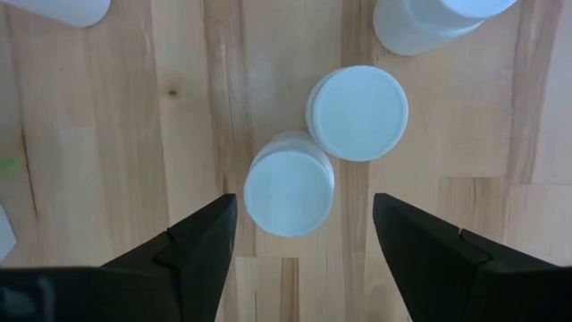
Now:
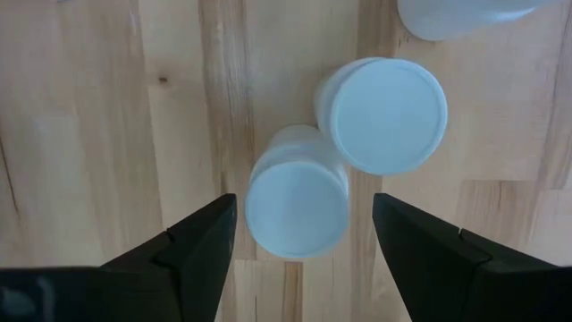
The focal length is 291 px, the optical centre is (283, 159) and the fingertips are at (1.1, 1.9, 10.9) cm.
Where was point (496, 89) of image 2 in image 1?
[462, 96]
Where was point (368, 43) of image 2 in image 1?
[350, 57]
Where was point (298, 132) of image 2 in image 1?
[291, 134]
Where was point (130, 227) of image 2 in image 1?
[139, 227]
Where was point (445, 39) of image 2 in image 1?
[418, 54]
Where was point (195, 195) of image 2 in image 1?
[199, 196]
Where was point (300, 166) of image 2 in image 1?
[291, 155]
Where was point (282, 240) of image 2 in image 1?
[277, 218]
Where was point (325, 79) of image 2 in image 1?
[313, 87]
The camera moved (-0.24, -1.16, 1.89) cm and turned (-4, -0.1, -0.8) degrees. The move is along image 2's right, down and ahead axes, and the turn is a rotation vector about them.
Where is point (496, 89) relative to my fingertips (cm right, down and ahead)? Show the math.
Same point in image 1: (462, 96)
Lens distortion: small
Without the rotation = (462, 96) rotated by (4, 0.1, 0.8) degrees = (467, 77)
Parallax in x = 467 - 496 = -29 px
Pixels from centre = 467 - 283 = 184 px
Depth = (focal length * move right - pixels from centre * move ahead) / parallax = (291 * (-0.24) - 184 * 1.89) / (-29) = (-69.84 - 347.76) / (-29) = -417.6 / (-29) = 14.4 cm
Right of the camera ~ 10.7 cm
Down from the camera ~ -3.5 cm
Offset = (right, down, depth) - fingertips = (10.7, -3.5, 14.4) - (1.1, 1.9, 10.9) = (9.6, -5.4, 3.5) cm
If I closed now, would that point be between the fingertips? no
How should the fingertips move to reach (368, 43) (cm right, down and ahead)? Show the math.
Same point in image 1: (350, 57)
Lens distortion: small
Without the rotation = (350, 57) rotated by (4, 0.1, 0.8) degrees = (354, 35)
Parallax in x = 354 - 368 = -14 px
Pixels from centre = 354 - 283 = 71 px
Depth = (focal length * move right - pixels from centre * move ahead) / parallax = (291 * (-0.24) - 71 * 1.89) / (-14) = (-69.84 - 134.19) / (-14) = -204.03 / (-14) = 14.6 cm
Right of the camera = (x - centre x) * depth / focal length = (368 - 283) * 14.6 / 291 = 4.3 cm
Down from the camera = (y - centre y) * depth / focal length = (43 - 159) * 14.6 / 291 = -5.8 cm
Offset = (right, down, depth) - fingertips = (4.3, -5.8, 14.6) - (1.1, 1.9, 10.9) = (3.2, -7.7, 3.7) cm
If I closed now, would that point be between the fingertips? no
